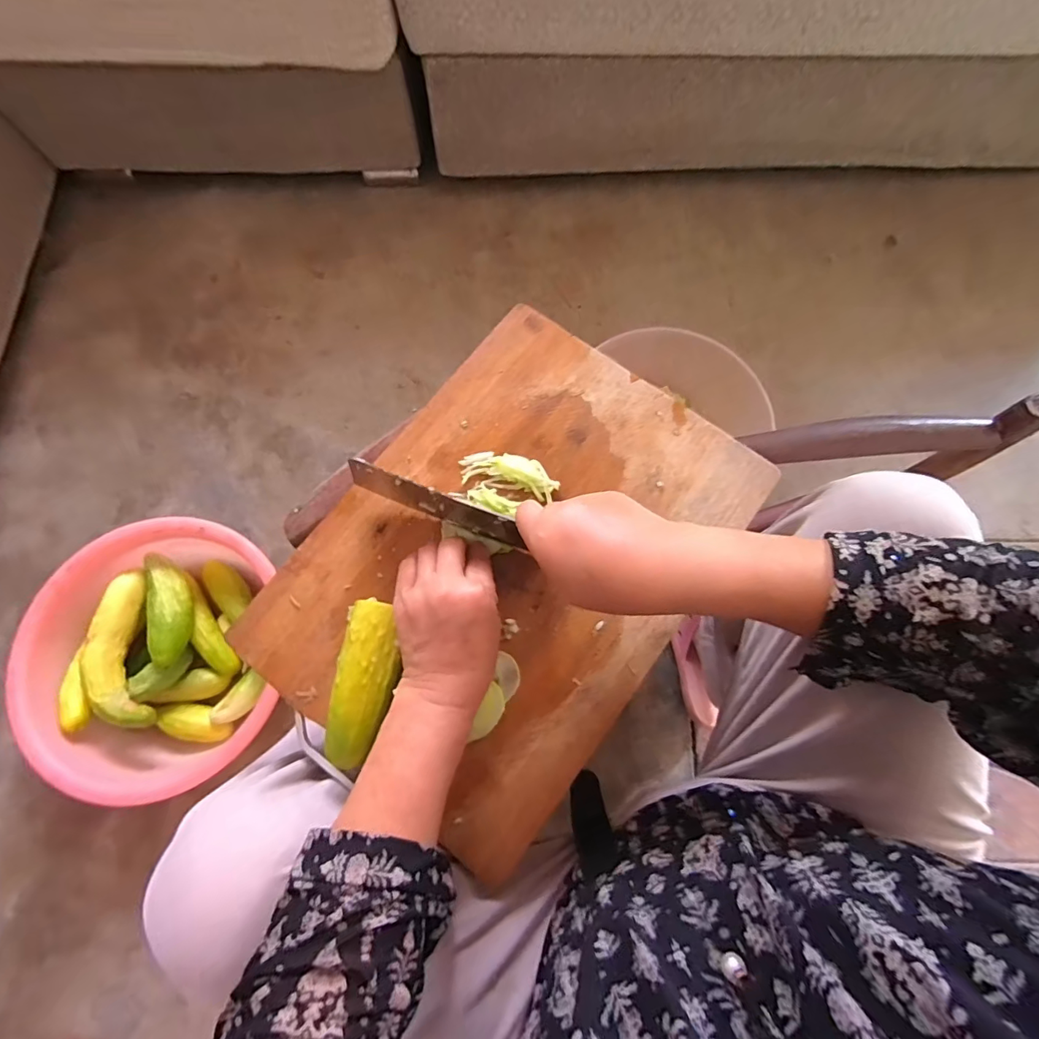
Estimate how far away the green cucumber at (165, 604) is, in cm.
70.0
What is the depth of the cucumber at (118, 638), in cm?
66.7
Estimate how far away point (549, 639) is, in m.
0.391
